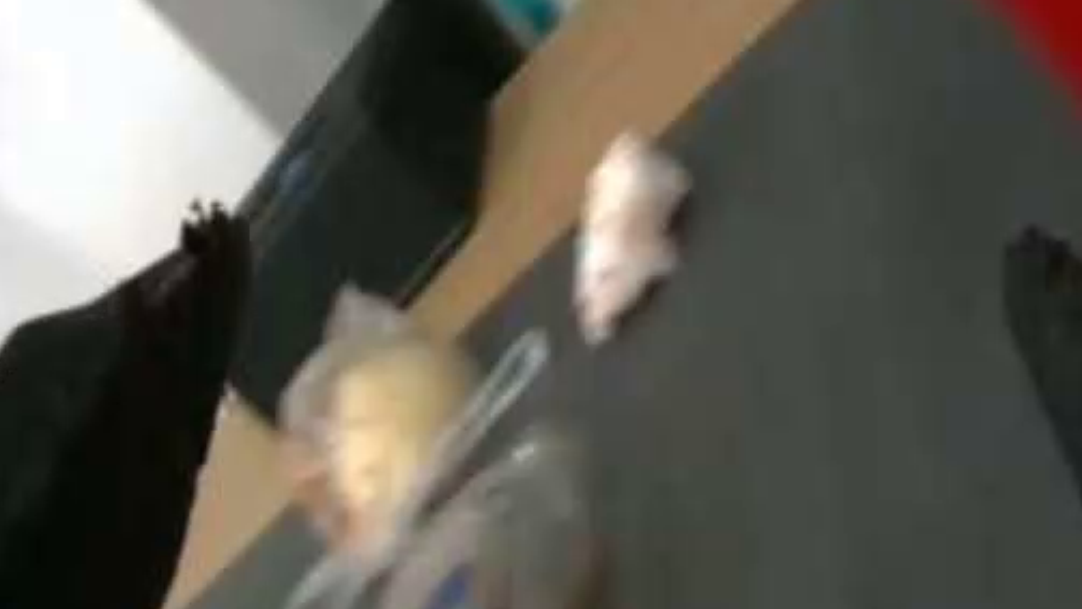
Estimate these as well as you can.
**Width across the crumpled tissue, please. [millimeters]**
Width-wise, the crumpled tissue comes in at 44 mm.

**depth from camera for the crumpled tissue
[millimeters]**
The crumpled tissue is at a depth of 431 mm.

